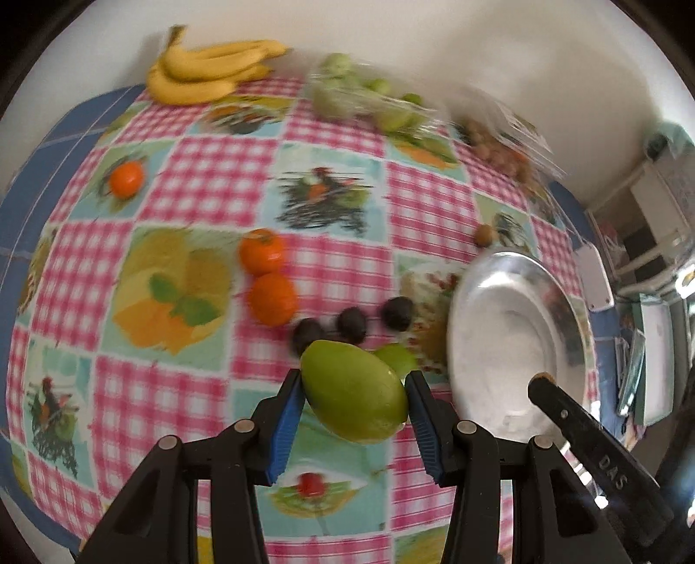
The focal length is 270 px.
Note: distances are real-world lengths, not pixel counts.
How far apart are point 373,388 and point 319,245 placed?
0.153m

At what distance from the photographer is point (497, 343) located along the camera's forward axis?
243mm

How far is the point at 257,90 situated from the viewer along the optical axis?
285mm

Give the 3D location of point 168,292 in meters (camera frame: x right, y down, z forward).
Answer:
(-0.146, -0.010, 0.176)

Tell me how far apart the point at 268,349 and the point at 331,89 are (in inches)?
11.28

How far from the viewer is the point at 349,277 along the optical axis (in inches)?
8.71

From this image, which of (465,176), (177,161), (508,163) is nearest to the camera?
(177,161)

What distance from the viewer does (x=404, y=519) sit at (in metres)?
0.163

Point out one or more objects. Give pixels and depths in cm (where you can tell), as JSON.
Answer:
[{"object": "large green mango", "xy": [354, 393], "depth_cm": 10.1}, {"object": "steel bowl", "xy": [560, 303], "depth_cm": 26.4}, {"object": "lone small orange", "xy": [127, 179]}, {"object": "small brown fruit", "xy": [484, 234], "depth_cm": 26.5}]

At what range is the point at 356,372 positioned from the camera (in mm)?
105

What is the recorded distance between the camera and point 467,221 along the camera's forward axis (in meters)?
0.288

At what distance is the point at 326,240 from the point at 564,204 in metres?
0.566

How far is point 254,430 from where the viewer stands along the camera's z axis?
7.7cm

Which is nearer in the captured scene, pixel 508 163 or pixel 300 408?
pixel 300 408

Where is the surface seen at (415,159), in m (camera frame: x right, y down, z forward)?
(0.080, -0.185, 0.297)

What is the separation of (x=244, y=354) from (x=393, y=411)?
0.399 ft

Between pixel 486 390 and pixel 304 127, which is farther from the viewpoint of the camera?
pixel 304 127

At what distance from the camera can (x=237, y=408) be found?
6.51 inches
